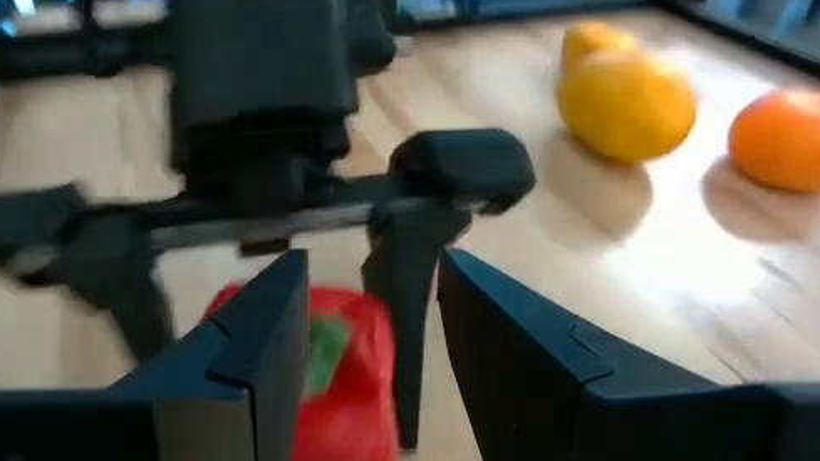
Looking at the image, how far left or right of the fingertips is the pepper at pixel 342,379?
left: 0.009 m
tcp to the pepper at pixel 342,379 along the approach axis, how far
approx. 0.020 m
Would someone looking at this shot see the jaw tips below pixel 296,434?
no
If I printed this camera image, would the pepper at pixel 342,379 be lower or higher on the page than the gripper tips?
lower
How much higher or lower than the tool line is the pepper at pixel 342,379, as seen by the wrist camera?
down: 0.040 m
